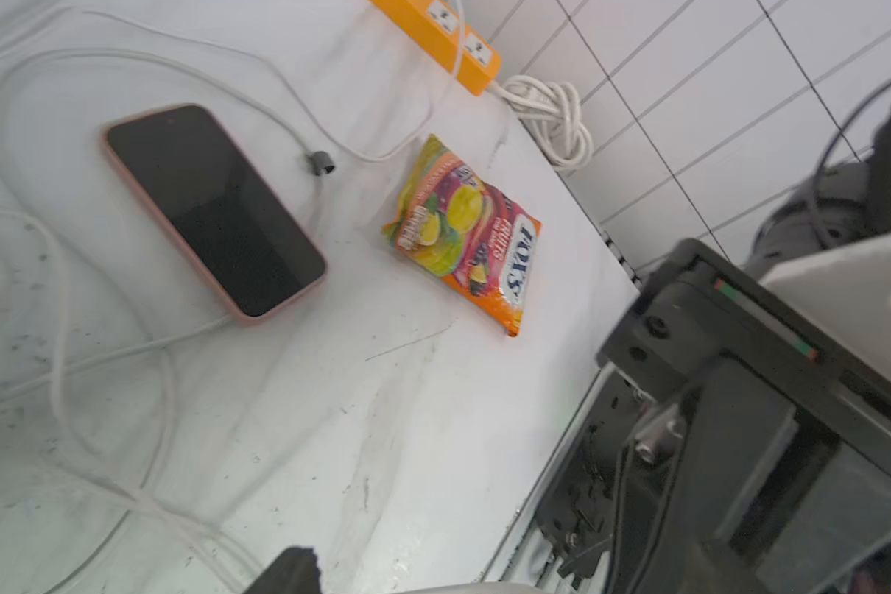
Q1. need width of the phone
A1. Around 7.0 cm.

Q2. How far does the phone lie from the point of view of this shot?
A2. Around 32.7 cm.

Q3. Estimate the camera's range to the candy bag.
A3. Around 43.8 cm.

